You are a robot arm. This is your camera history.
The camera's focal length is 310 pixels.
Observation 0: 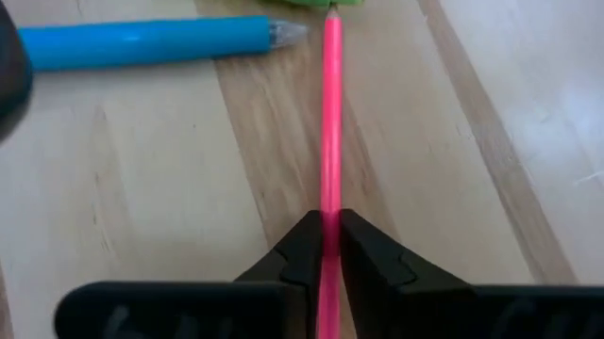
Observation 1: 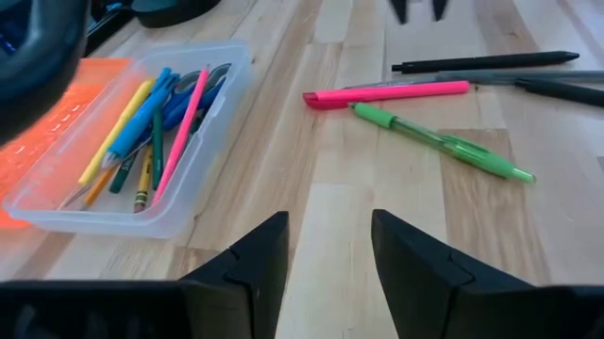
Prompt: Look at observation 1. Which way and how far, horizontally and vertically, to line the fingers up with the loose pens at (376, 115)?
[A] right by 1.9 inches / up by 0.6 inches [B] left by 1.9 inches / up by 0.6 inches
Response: A

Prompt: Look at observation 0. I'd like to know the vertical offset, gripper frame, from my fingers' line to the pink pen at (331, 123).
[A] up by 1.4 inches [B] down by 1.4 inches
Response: A

